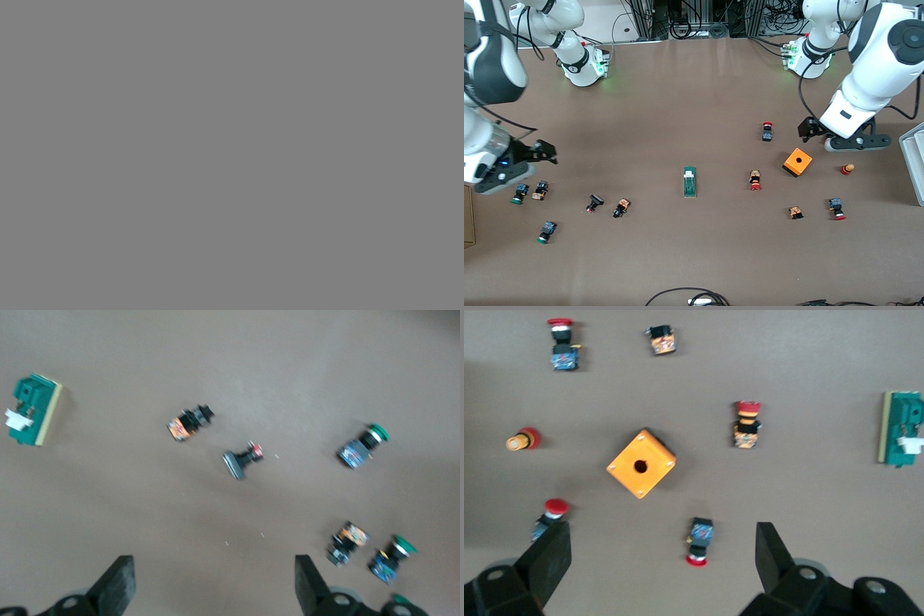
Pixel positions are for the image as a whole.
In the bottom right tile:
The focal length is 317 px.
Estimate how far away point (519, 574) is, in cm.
11.2
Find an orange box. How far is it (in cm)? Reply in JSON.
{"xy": [640, 463], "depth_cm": 48.6}
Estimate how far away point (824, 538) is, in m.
0.565
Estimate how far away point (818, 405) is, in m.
0.526
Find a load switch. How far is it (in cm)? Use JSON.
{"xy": [906, 430], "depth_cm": 49.5}
